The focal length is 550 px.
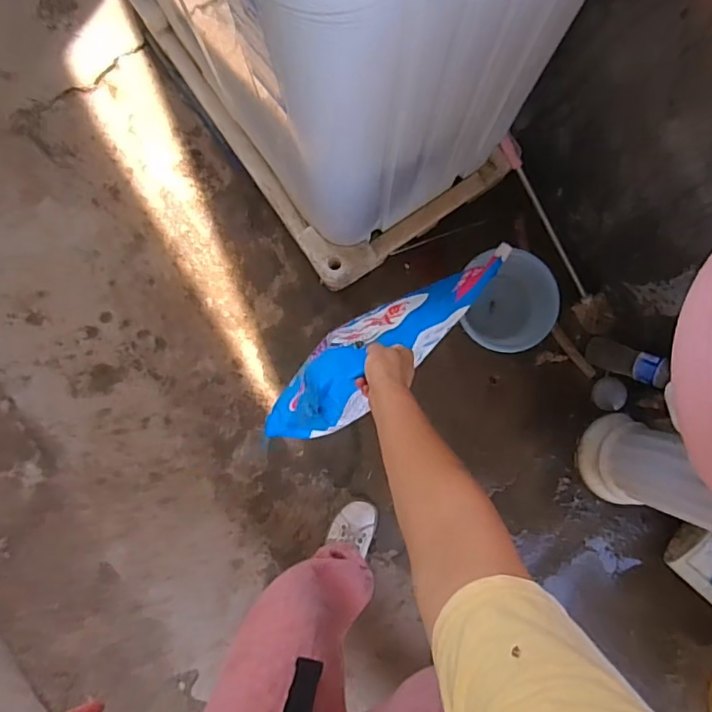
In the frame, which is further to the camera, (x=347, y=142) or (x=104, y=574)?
(x=104, y=574)

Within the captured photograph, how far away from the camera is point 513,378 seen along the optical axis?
1.220 m

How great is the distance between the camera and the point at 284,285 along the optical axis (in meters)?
1.226

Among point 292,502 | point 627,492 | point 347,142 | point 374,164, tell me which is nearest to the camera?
point 347,142

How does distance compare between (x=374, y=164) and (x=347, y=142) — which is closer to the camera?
(x=347, y=142)

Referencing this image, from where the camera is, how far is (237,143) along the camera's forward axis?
3.872ft

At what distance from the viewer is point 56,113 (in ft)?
4.080

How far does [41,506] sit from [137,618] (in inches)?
11.82

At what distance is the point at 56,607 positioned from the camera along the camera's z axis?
1.165 metres

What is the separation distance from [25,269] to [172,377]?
0.385m

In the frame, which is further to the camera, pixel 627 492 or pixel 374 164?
pixel 627 492

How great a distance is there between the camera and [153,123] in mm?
1256

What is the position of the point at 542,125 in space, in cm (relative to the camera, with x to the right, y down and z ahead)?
(35.1, -43.1, 101.6)

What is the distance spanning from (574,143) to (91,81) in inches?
40.94

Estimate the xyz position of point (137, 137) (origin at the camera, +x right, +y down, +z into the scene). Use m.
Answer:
(-0.480, -0.485, 1.249)

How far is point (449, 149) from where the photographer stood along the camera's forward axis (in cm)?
90.3

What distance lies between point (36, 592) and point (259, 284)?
77.2 cm

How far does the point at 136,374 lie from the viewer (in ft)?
3.970

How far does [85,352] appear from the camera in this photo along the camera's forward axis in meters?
1.212

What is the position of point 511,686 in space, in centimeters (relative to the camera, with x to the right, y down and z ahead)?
(6.9, 14.6, 24.5)

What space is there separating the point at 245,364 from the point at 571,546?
2.650ft

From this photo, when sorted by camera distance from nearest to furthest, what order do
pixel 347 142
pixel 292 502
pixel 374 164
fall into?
pixel 347 142
pixel 374 164
pixel 292 502

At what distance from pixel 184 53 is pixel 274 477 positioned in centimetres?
89.7
